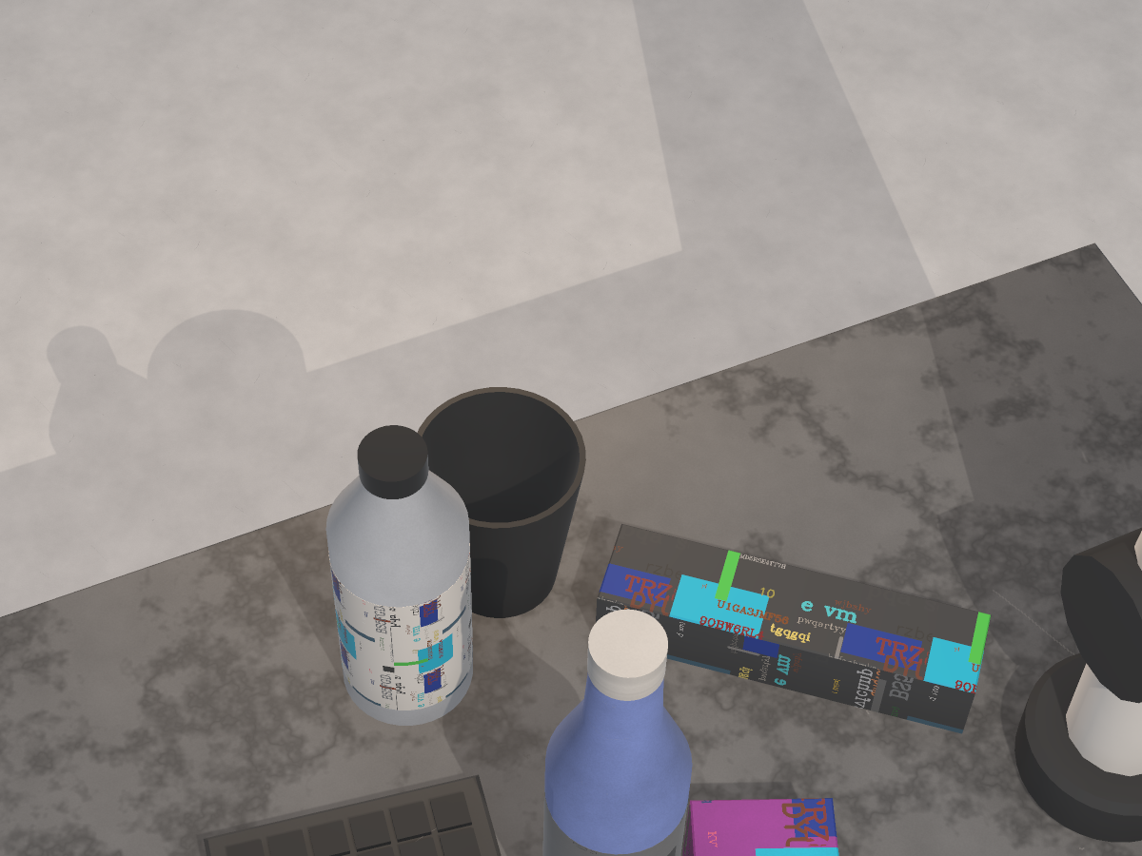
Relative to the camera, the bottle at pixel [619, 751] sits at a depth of 875 mm.
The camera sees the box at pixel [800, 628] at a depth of 1070 mm.
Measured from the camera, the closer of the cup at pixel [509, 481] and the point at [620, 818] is the point at [620, 818].
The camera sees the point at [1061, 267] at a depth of 1264 mm.
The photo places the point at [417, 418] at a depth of 1953 mm.
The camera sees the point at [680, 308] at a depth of 2034 mm.
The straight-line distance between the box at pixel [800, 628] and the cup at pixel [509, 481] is 165 mm.
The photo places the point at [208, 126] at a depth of 2159 mm.
